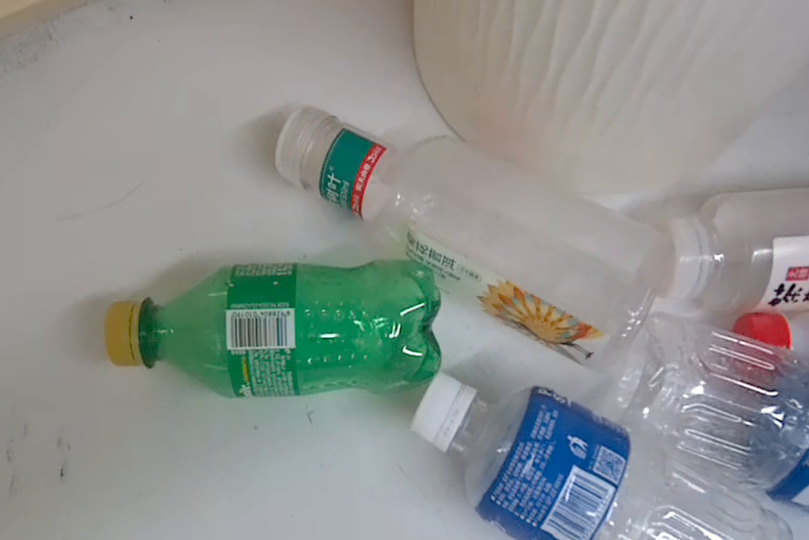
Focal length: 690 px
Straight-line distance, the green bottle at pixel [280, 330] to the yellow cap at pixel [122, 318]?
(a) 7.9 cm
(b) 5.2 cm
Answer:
(a) 7.9 cm
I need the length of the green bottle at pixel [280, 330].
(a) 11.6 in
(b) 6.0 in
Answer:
(b) 6.0 in
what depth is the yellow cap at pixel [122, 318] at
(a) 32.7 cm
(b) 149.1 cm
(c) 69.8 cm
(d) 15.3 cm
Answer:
(a) 32.7 cm
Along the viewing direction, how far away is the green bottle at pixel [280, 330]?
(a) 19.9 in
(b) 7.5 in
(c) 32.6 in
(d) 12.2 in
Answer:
(d) 12.2 in
